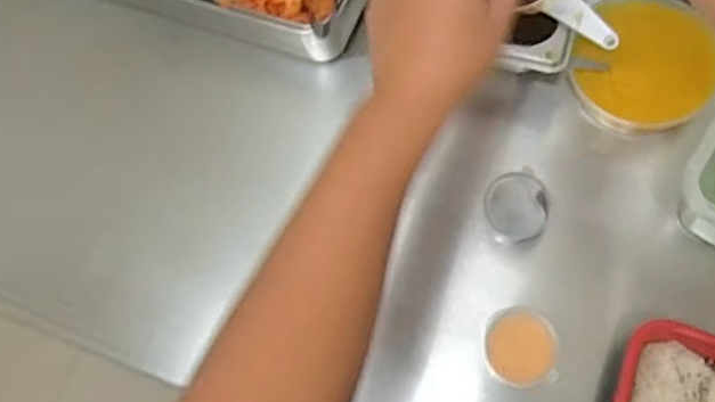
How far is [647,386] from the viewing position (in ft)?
1.485

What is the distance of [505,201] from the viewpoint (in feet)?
2.121

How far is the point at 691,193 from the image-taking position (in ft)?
1.469

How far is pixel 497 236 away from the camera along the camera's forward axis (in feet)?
2.115

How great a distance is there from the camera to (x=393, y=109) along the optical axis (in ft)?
1.175

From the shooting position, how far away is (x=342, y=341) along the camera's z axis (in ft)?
1.074

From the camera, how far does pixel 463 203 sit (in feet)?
2.108

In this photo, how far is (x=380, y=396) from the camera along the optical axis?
60.5cm
